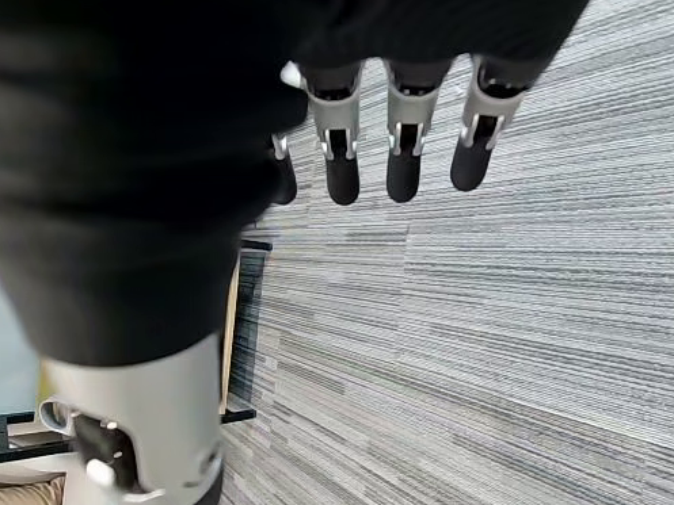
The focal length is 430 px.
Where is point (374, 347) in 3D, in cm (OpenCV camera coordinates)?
(7.6, 19.1, 84.9)

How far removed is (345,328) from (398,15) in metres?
0.875

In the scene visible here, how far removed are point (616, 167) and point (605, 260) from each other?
121mm

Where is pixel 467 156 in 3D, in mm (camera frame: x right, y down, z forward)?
(49, -36, 167)

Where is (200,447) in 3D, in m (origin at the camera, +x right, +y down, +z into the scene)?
(-0.022, 0.031, 0.066)

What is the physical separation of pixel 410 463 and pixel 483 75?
0.760 meters

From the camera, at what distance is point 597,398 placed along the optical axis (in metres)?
0.552

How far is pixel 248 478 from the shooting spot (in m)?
1.107

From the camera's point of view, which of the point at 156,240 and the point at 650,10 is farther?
the point at 650,10

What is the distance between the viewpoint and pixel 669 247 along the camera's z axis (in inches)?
20.63

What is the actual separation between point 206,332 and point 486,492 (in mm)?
720

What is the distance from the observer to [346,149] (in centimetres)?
15.9

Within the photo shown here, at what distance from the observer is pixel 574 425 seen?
566 millimetres

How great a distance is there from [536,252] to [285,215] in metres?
0.666

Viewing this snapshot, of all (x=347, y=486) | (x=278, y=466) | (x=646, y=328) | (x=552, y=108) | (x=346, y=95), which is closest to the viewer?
(x=346, y=95)

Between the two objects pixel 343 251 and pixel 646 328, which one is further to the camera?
pixel 343 251

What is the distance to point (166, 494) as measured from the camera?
66mm

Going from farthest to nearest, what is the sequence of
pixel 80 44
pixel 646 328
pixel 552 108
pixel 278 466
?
pixel 278 466 → pixel 552 108 → pixel 646 328 → pixel 80 44

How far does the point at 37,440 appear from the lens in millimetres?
1048

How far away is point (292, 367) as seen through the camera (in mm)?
1036

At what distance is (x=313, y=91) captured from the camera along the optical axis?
4.88 inches

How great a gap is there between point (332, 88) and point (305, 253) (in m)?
0.933

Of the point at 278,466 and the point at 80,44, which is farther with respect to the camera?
the point at 278,466
